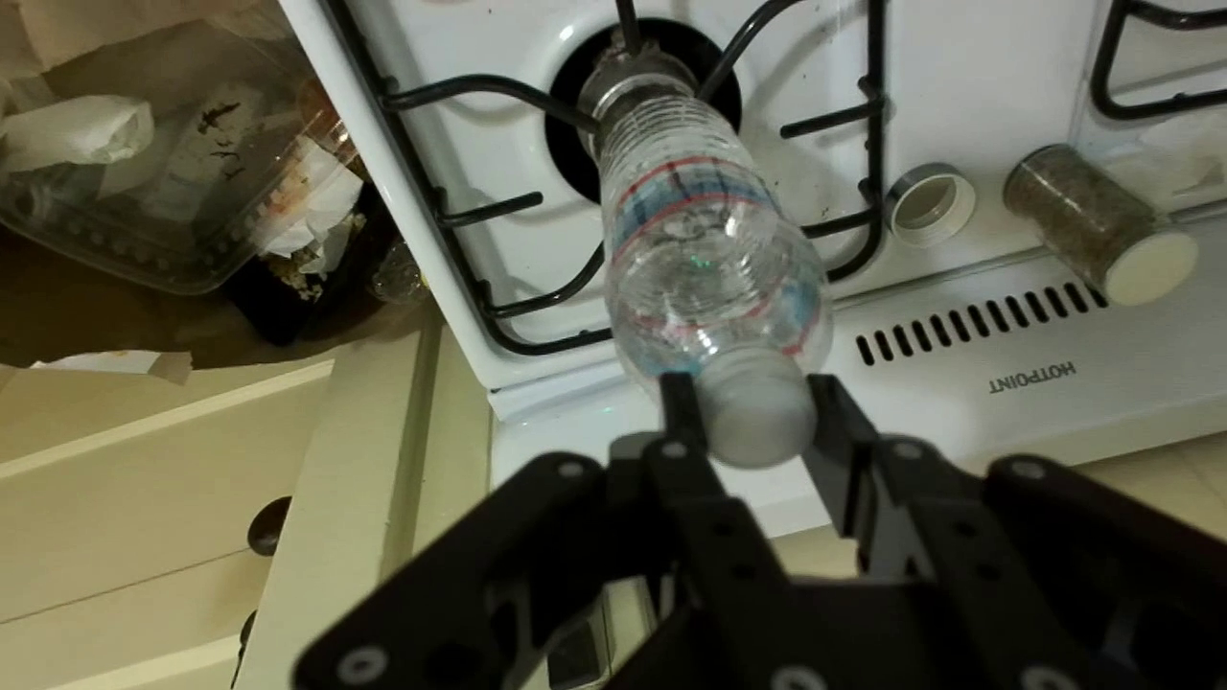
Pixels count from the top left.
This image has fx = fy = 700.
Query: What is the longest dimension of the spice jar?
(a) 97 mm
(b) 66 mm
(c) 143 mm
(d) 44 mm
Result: a
